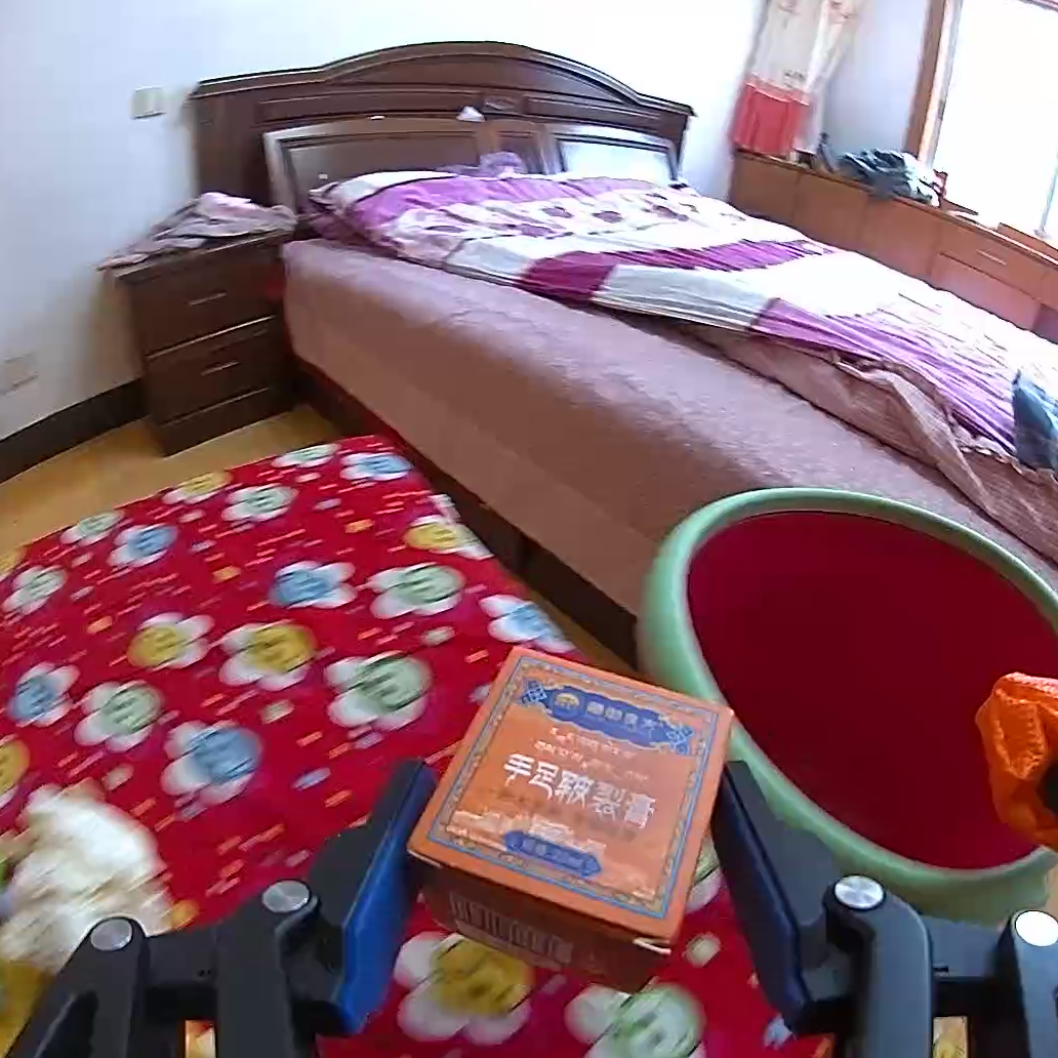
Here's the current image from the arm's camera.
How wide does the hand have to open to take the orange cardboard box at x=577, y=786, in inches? 1.7 in
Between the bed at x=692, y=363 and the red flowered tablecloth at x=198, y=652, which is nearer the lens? The red flowered tablecloth
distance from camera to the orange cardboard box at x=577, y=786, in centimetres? 10.0 cm
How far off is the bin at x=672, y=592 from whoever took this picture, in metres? 0.255 m
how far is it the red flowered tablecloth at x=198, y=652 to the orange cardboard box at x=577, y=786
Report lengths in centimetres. 21.7 cm
